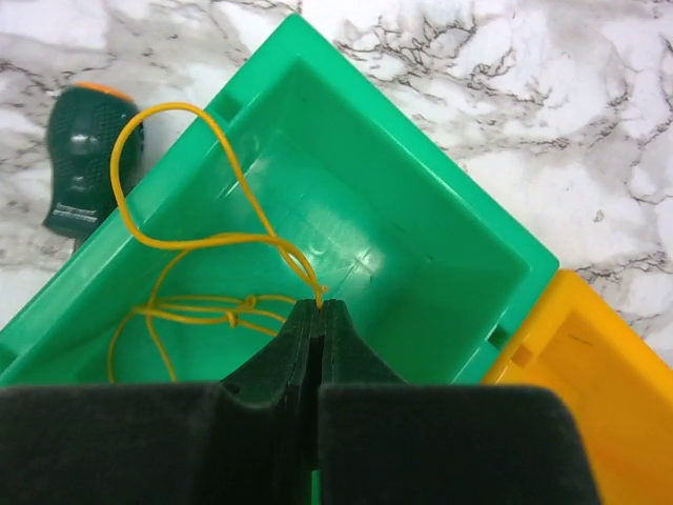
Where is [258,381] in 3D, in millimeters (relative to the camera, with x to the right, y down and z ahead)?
(-15, 23, 76)

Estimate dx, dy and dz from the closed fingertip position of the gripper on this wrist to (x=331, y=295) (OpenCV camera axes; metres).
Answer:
(0.002, 0.000, 0.051)

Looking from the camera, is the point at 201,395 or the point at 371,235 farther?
the point at 371,235

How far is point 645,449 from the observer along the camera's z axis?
183 mm

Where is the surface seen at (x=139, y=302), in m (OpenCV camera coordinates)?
(-0.086, 0.021, 0.178)

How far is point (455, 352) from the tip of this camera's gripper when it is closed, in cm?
4.9

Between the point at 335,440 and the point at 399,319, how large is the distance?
0.560 feet

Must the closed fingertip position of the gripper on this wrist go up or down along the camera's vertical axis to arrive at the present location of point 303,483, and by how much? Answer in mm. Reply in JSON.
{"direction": "down", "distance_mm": 19}

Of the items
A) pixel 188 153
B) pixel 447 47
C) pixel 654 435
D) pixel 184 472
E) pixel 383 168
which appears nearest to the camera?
pixel 184 472

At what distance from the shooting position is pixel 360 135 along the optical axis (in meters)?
0.13

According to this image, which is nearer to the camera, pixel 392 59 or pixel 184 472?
pixel 184 472

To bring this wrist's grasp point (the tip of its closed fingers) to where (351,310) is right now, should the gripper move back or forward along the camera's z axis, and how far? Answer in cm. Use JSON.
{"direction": "forward", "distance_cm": 5.3}

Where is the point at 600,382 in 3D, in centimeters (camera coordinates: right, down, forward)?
(11.6, 5.7, 18.2)

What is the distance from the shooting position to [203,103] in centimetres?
19.1

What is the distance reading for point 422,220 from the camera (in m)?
0.17

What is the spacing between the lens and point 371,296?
204 millimetres

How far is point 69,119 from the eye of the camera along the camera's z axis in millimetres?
151

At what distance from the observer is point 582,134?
23.5 cm

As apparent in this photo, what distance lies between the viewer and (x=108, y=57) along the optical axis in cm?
18.2

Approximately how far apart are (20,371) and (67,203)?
7.3 cm

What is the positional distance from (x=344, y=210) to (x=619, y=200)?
169mm

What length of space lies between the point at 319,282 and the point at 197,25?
0.13m

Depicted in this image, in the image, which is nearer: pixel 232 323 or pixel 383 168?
pixel 383 168

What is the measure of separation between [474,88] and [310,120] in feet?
0.38

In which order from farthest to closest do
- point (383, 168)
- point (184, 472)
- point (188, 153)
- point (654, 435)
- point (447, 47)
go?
point (447, 47) → point (654, 435) → point (383, 168) → point (188, 153) → point (184, 472)

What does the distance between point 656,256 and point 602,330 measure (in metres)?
0.15

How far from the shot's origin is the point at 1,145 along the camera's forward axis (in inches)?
6.81
